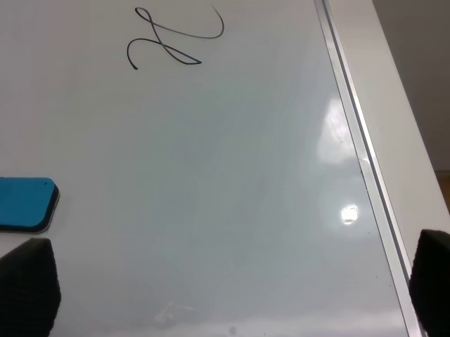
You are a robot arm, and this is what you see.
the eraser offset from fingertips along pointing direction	27.6 cm
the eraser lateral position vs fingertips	Left: 18.6 cm
